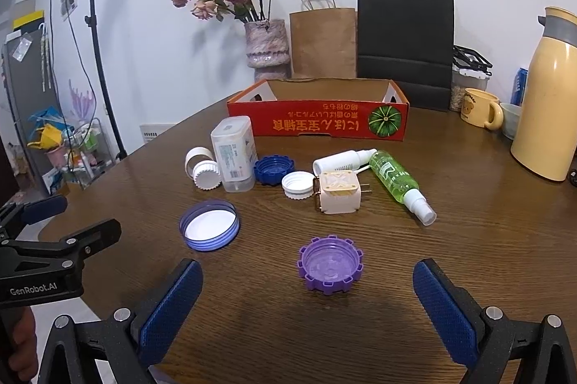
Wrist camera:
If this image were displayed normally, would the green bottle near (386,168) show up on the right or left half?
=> right
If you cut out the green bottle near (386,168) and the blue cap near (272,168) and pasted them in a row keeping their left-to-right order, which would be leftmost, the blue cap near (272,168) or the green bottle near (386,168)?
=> the blue cap
